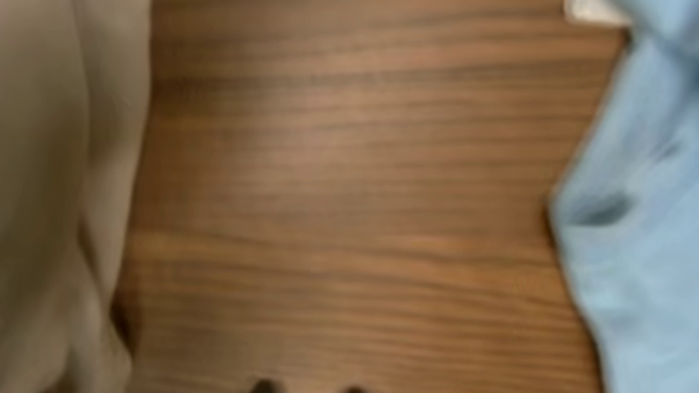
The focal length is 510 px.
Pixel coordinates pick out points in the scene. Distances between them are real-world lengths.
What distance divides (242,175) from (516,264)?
11.4 cm

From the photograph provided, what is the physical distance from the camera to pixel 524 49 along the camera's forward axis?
0.20m

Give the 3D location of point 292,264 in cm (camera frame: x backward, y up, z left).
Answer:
(-18.8, -2.5, 2.1)

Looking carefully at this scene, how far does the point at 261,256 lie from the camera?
185 millimetres

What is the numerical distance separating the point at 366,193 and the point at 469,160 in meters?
0.04

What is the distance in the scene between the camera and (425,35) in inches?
7.33

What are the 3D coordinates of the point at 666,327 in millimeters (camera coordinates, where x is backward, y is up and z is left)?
(-230, -57, -138)

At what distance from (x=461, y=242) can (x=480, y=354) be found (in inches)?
1.93

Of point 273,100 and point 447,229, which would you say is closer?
point 273,100

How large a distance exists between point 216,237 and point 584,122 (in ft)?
0.48

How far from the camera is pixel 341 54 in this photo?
0.18 meters

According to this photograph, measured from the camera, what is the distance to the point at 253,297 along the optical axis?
186 millimetres

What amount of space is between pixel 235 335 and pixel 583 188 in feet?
0.48

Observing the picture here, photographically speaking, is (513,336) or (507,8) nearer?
(507,8)

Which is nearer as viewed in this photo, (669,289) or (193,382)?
(193,382)

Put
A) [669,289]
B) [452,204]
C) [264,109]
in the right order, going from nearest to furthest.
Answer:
[264,109]
[452,204]
[669,289]

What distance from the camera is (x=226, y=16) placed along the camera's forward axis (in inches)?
6.70

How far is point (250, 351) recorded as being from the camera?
0.620 feet

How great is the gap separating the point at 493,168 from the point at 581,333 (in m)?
0.08

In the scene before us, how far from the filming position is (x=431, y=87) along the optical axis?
0.19m

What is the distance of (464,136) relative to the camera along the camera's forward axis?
0.640 ft

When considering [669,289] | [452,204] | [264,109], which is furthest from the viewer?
[669,289]

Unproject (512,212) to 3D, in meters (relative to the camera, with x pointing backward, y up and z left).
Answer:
(-0.204, -0.006, -0.063)
